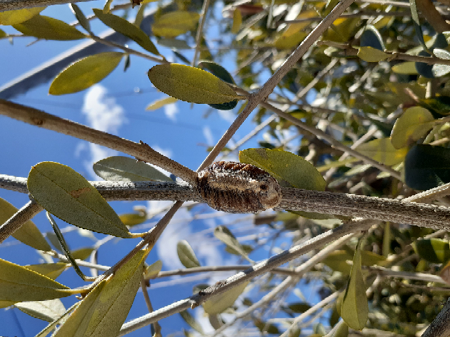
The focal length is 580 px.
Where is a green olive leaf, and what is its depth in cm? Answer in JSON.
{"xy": [73, 199], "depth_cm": 19.9}
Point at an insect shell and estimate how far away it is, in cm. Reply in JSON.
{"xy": [238, 187], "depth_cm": 19.9}
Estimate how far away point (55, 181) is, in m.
0.196
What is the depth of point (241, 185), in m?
0.199
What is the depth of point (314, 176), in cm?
23.7
